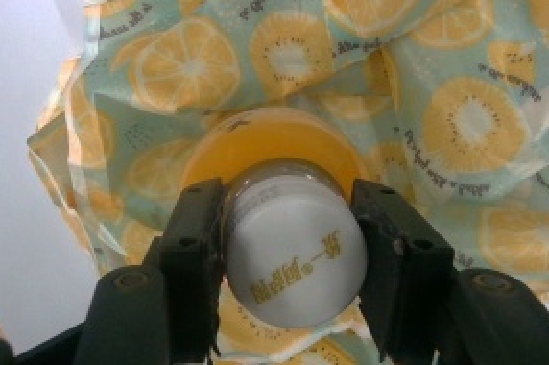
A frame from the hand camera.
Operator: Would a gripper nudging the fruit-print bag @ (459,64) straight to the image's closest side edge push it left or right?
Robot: right
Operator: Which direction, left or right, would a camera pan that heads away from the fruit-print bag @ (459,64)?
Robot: left
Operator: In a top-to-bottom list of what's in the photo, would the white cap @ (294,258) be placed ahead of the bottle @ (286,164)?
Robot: no
